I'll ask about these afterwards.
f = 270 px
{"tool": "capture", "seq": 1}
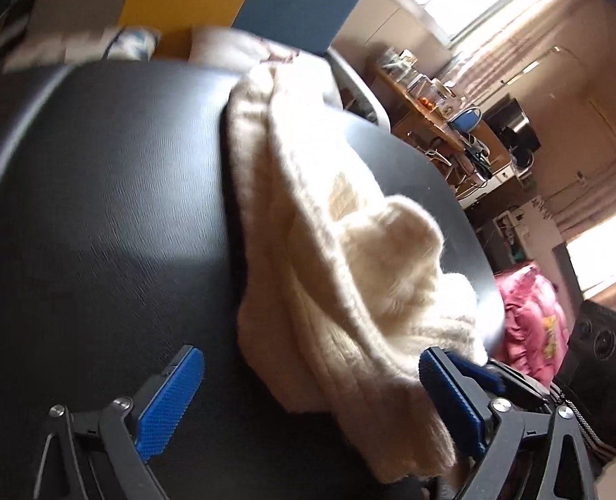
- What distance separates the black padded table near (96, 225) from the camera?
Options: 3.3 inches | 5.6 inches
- 5.6 inches
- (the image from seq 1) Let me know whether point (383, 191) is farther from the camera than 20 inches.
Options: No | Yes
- No
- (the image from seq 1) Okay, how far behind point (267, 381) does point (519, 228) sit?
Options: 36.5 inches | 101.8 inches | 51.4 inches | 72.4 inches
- 72.4 inches
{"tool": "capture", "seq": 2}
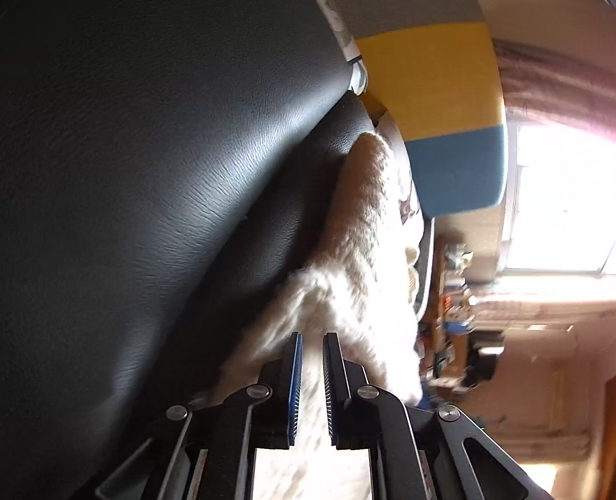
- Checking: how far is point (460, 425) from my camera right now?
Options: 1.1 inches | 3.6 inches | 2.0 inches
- 2.0 inches
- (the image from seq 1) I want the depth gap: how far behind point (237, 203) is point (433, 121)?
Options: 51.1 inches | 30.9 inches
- 30.9 inches
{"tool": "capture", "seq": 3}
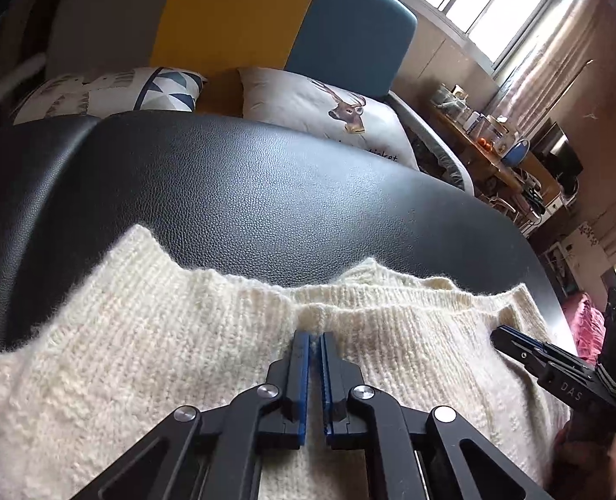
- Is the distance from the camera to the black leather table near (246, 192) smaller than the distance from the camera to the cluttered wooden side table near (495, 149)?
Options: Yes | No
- Yes
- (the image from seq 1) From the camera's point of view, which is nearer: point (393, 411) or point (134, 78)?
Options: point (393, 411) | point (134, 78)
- point (393, 411)
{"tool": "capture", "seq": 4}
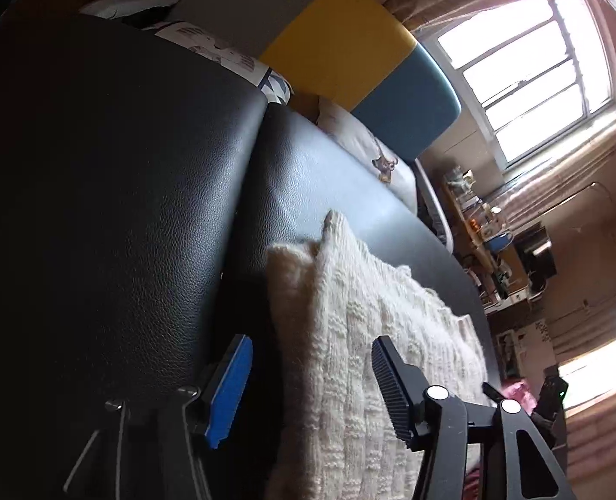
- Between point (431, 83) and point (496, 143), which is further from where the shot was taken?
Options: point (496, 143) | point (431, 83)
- point (496, 143)
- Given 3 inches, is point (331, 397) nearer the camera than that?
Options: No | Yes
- No
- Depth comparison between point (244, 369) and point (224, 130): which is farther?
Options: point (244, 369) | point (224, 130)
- point (224, 130)
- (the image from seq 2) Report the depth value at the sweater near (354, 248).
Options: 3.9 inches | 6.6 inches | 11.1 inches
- 6.6 inches
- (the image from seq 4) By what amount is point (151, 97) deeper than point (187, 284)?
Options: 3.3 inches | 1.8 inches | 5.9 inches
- 1.8 inches
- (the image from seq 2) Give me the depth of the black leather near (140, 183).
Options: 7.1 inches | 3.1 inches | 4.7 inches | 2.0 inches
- 3.1 inches
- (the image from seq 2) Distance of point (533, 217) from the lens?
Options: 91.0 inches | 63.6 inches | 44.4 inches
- 44.4 inches
